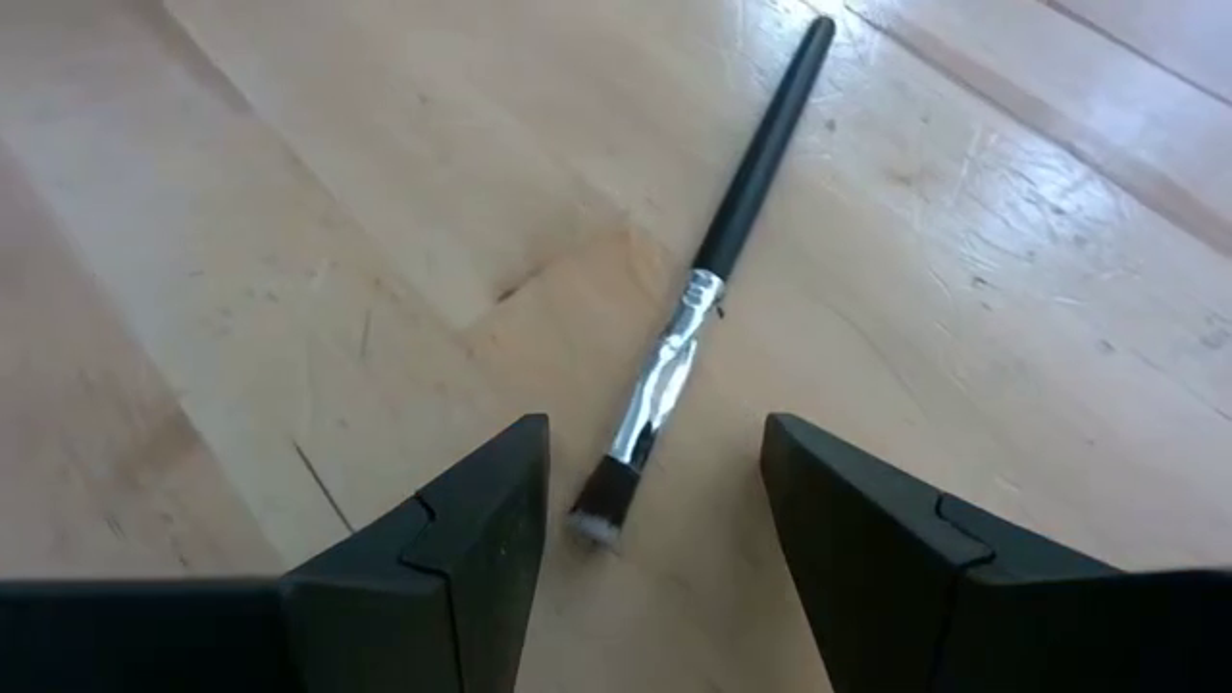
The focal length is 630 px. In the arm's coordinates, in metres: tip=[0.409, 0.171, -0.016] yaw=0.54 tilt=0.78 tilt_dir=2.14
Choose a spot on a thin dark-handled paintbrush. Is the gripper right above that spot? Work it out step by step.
Thin dark-handled paintbrush: at (695, 289)
Going straight down, the gripper lands at: (674, 449)
Offset right in the picture ≈ 0.005 m
Offset up in the picture ≈ 0.028 m
Picture right, in the arm's axes = (cos(yaw), sin(yaw)) = (cos(0.54), sin(0.54)) = (0.858, 0.514)
Picture up, in the arm's axes = (-sin(yaw), cos(yaw)) = (-0.514, 0.858)
Move = offset right × picture right + offset up × picture up = 0.005 × (0.858, 0.514) + 0.028 × (-0.514, 0.858) = (-0.010, 0.027) m
Target = tip + move = (0.409, 0.171) + (-0.010, 0.027) = (0.399, 0.198) m
Distance to move = √((-0.010)² + 0.027²) = 0.029 m
Lined up (within 0.02 m)? 0.029 ≥ 0.02, so no
